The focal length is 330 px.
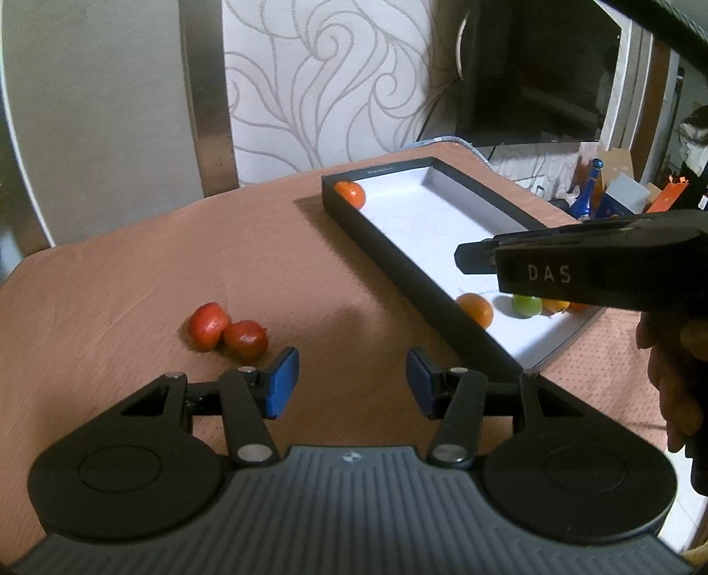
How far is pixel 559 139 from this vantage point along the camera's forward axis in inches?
33.17

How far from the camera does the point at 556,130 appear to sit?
2.626ft

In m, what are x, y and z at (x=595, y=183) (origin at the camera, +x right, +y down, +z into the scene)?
(0.946, -0.374, 1.001)

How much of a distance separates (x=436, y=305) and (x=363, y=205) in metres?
0.18

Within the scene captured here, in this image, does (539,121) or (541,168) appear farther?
(541,168)

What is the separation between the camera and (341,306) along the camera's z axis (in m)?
0.27

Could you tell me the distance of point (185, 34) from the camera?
0.989 feet

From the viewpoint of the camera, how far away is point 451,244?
0.34 m

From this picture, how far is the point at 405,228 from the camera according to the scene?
0.36m

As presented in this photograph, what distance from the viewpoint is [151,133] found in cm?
36.7

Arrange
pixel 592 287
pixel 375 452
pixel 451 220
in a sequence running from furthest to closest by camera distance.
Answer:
1. pixel 451 220
2. pixel 592 287
3. pixel 375 452

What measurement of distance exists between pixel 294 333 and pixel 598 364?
0.846 feet

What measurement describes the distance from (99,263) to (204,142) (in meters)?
0.23

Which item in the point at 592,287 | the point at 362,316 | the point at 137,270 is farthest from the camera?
the point at 137,270

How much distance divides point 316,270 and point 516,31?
695 mm

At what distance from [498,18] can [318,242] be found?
1.999ft

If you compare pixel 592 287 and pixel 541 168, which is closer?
pixel 592 287

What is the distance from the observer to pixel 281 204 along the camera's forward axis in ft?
1.31

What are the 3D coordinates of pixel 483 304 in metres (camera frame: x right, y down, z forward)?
(0.098, 0.019, 0.237)

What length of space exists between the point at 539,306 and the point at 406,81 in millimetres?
534

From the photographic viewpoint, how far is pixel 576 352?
0.23 meters

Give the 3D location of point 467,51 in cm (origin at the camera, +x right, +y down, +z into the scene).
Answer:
(22.3, -44.5, 50.7)

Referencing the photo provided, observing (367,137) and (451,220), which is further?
(367,137)
